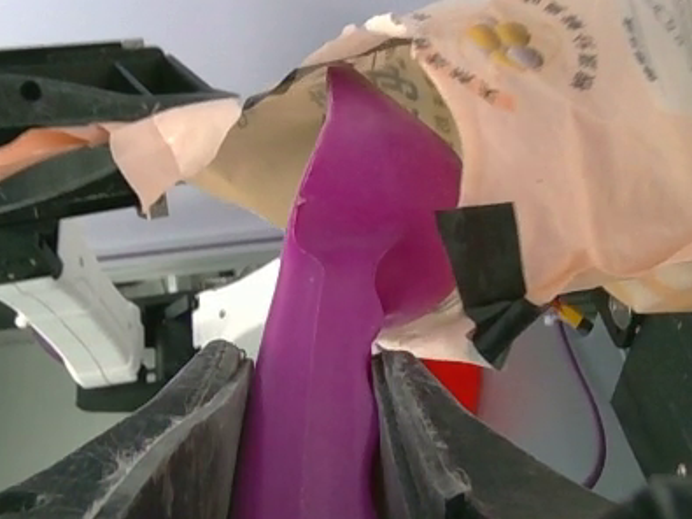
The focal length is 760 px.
Operator: Camera distance of the point at [622, 174] in millimetres?
Robot: 177 mm
Operator: How far does the point at [218, 477] lie from the point of view of this shot in millimetres?
Robot: 92 mm
Operator: Figure out whether the point at [13, 435] or the point at [521, 230] is nearer the camera.
Robot: The point at [521, 230]
Operator: In this picture, how far from the camera is the point at [197, 500] in millimetres?
Robot: 78 mm
Operator: How do the point at [465, 160] and the point at [46, 327] compare, which is closer to the camera?
Robot: The point at [465, 160]
Operator: Not the pixel distance, the real one: how far is the point at [622, 174] from the point at [465, 160] in millimetres?
Robot: 39 mm
